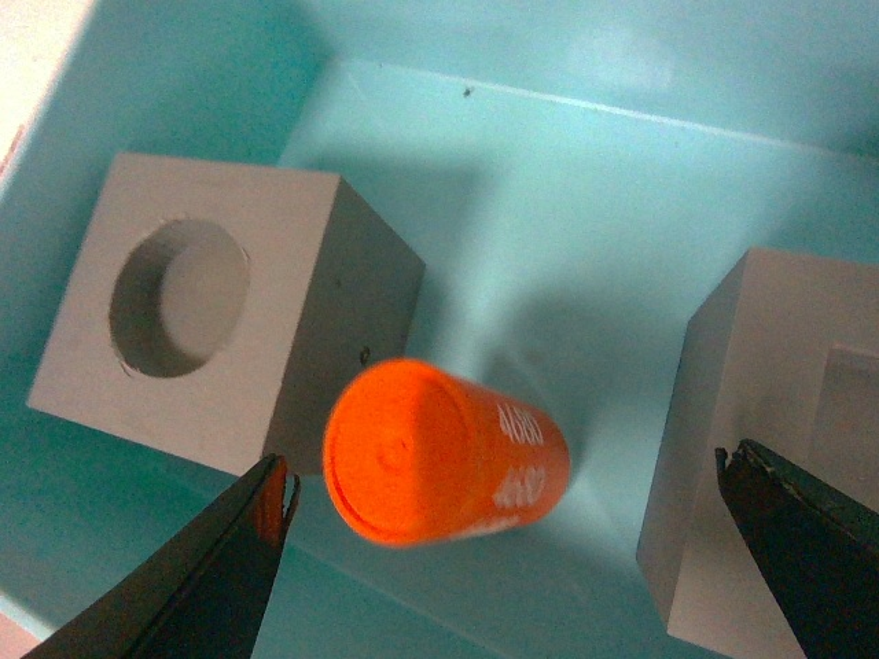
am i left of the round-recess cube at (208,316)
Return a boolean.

False

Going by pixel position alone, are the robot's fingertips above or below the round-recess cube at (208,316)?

Below

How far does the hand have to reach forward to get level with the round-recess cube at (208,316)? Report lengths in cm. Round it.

8

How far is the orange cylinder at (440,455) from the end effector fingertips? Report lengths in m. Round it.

0.01

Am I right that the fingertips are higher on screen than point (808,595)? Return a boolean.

True

